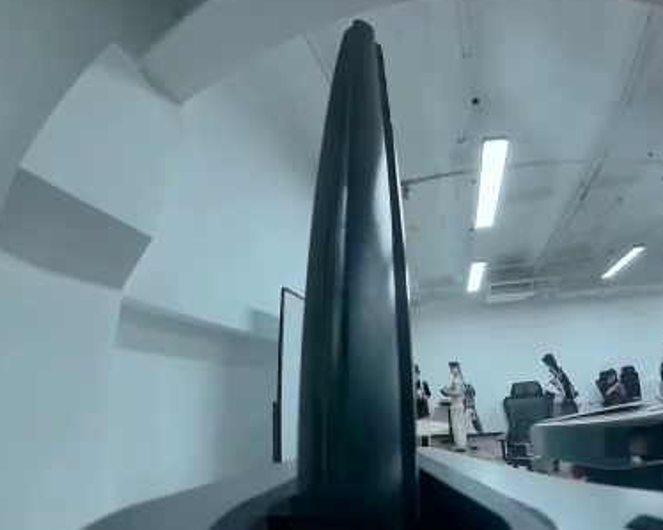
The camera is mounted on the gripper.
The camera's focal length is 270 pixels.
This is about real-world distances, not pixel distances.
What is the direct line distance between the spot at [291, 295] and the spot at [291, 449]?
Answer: 0.79m
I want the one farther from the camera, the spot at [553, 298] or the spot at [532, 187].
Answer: the spot at [553, 298]
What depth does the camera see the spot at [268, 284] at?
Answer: 1.53m
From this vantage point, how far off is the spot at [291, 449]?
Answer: 1.10m
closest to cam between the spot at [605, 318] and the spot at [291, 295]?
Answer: the spot at [291, 295]
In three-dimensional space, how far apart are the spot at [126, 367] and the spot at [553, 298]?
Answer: 6.61m
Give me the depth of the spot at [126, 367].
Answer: 0.83m
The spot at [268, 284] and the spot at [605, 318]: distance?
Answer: 6.60m
